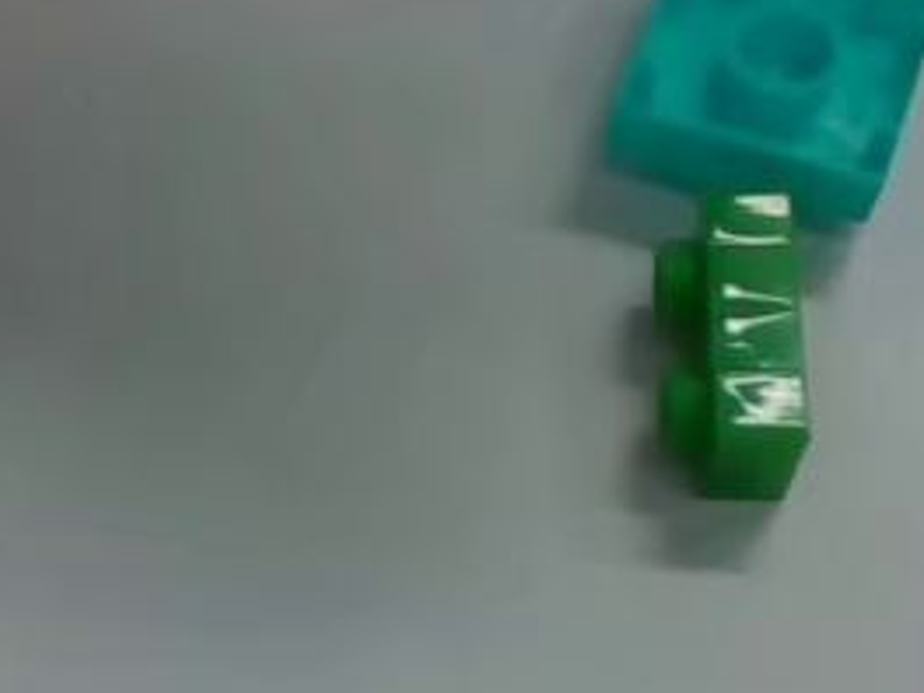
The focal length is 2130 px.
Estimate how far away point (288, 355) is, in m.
0.244
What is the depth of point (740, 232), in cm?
23.2
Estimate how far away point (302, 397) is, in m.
0.241
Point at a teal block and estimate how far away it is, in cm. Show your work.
Pixel: (775, 68)
Opposite edges: (650, 25), (907, 108)
Size in pixels = sqrt((907 - 650)**2 + (108 - 25)**2) = 270 px
Physical size ~ 3.0 cm
Depth = focal length * physical size / size in pixels = 2130 * 3.0 / 270 = 23.7 cm
